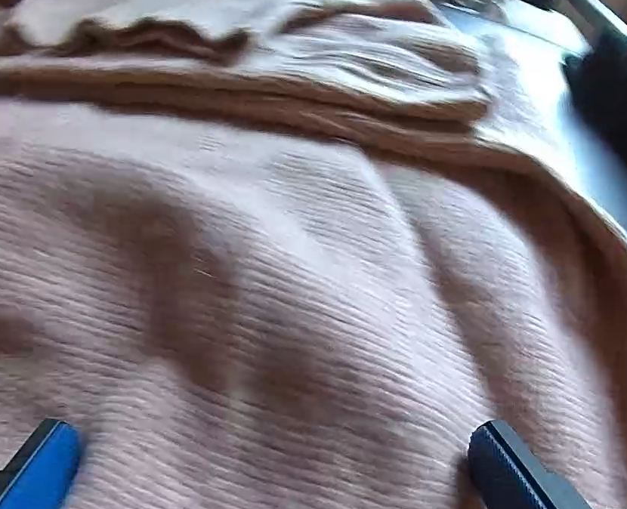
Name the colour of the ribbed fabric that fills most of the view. Dusty pink
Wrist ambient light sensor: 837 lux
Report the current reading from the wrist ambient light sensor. The wrist ambient light sensor reads 837 lux.
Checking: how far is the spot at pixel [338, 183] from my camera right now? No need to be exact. The depth of the spot at pixel [338, 183] is 16 centimeters.
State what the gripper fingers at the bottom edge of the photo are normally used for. They are normally used for grasping and holding objects.
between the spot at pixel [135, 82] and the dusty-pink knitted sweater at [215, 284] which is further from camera For the spot at pixel [135, 82] versus the dusty-pink knitted sweater at [215, 284], the deeper object is the spot at pixel [135, 82].
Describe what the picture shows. A close-up of a rumpled, ribbed pink knit garment or cloth, with two blue-and-black gripper fingertips at the bottom corners and a dark object at the upper right.
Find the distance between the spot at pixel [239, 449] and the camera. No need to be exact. Along the camera's viewing axis, the spot at pixel [239, 449] is 10 centimeters out.
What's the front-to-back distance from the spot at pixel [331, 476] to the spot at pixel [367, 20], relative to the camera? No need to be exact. The difference in camera distance, the spot at pixel [367, 20] minus the spot at pixel [331, 476], is 14 centimeters.
